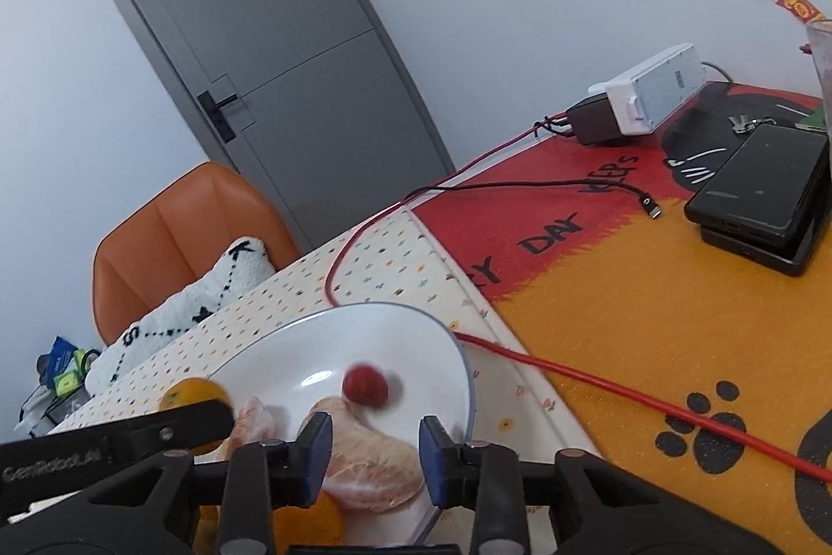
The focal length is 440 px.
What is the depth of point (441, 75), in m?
1.366
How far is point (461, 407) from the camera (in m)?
0.163
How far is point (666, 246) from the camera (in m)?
0.227
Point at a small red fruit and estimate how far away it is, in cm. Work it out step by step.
Pixel: (365, 385)
Edge pixels: (343, 378), (388, 392)
Size in pixels = √((388 - 343)² + (392 - 378)²) = 47 px
Physical size ≈ 2.5 cm
Depth = focal length · physical size / size in pixels = 440 · 2.5 / 47 = 23.4 cm
